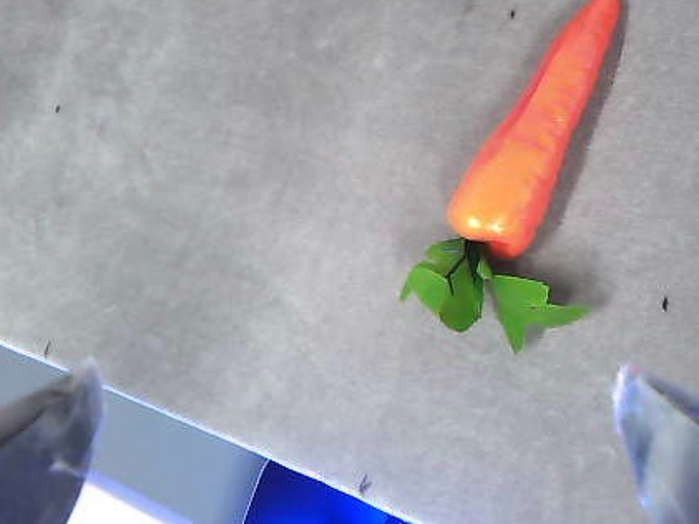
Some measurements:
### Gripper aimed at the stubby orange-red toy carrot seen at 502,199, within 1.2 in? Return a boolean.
False

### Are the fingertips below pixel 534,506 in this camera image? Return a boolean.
False

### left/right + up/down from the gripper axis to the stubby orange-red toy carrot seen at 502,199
6 cm to the right; 3 cm down

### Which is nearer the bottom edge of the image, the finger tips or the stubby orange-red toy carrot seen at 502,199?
The finger tips

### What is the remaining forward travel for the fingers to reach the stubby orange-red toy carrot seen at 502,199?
20 cm

